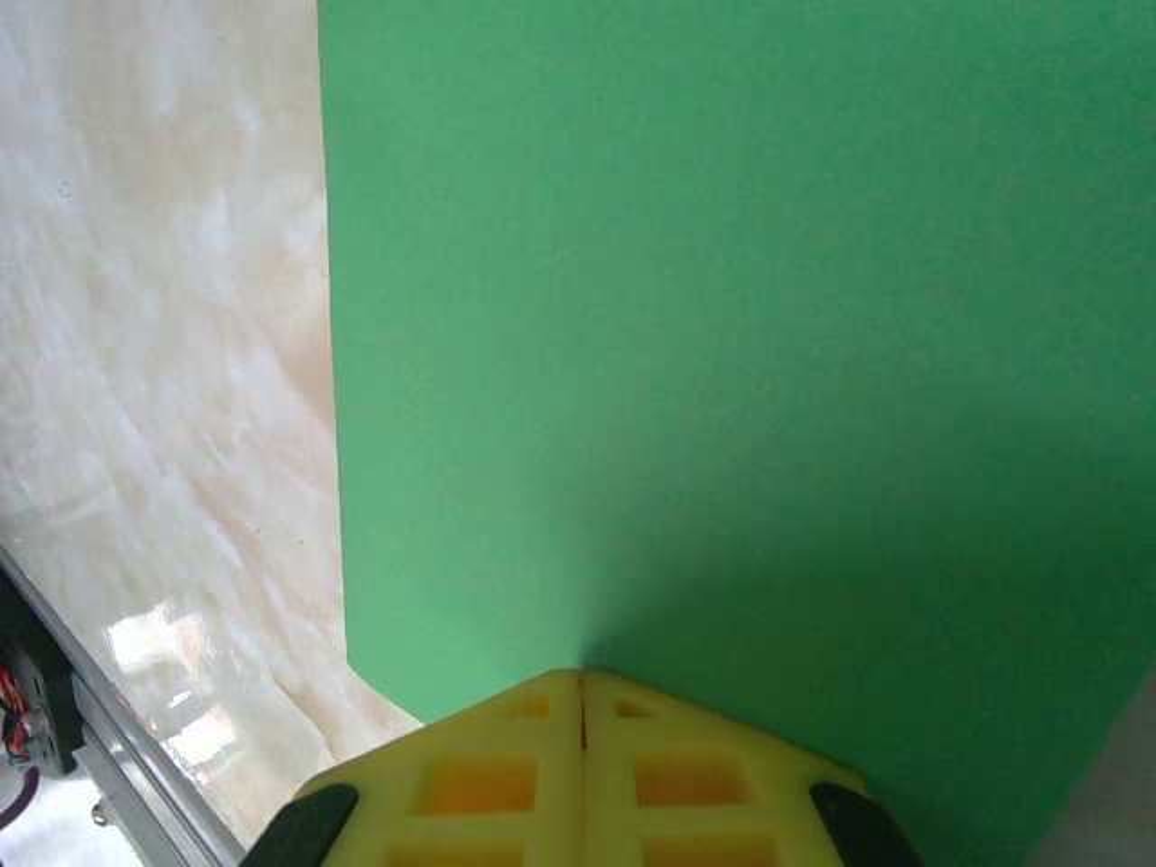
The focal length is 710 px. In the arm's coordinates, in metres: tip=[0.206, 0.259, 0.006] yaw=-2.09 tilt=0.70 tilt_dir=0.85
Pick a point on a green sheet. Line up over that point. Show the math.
Green sheet: at (745, 342)
Where the gripper would land: (587, 706)
Gap right in the picture ~ 0.018 m
Gap up in the picture ~ 0.051 m
Picture right, in the arm's axes = (cos(yaw), sin(yaw)) = (cos(-2.09), sin(-2.09)) = (-0.496, -0.868)
Picture up, in the arm's axes = (-sin(yaw), cos(yaw)) = (0.868, -0.496)
Move = gap right * picture right + gap up * picture up = 0.018 * (-0.496, -0.868) + 0.051 * (0.868, -0.496) = (0.035, -0.041) m
Goal = tip + move = (0.206, 0.259) + (0.035, -0.041) = (0.241, 0.218) m
Distance to move = sqrt(0.035**2 + (-0.041)**2) = 0.054 m
Lined up before moving (within 0.02 m)? 0.054 >= 0.02, so no
